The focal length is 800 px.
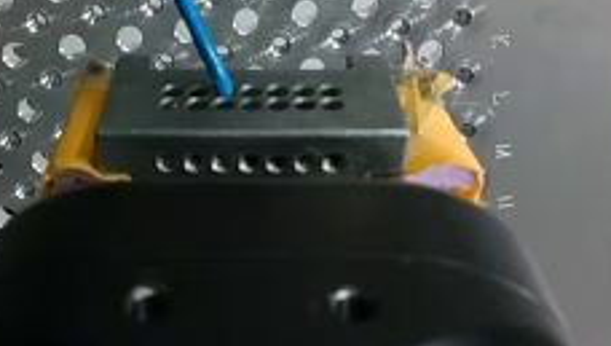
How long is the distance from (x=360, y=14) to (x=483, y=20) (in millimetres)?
41

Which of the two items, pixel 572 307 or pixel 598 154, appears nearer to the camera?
pixel 598 154

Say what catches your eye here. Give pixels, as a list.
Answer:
- black connector block (255, 113)

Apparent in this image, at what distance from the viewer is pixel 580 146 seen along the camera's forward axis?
0.966 ft

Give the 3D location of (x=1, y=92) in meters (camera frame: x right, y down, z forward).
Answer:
(-0.107, -0.028, 0.273)

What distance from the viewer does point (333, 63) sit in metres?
0.276

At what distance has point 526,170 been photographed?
11.70 inches

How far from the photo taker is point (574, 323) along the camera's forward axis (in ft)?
1.068

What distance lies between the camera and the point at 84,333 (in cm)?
7.5

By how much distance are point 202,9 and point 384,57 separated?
0.063 meters

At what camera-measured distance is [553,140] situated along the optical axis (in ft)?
0.961

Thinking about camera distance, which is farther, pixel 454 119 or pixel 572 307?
pixel 572 307

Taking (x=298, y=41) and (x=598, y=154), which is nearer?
(x=298, y=41)

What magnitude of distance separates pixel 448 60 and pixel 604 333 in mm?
130

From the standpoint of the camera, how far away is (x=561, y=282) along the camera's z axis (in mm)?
318

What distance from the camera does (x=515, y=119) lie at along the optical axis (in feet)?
0.947

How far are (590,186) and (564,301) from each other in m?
0.049

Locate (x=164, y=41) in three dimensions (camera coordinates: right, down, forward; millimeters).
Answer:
(-48, -45, 269)
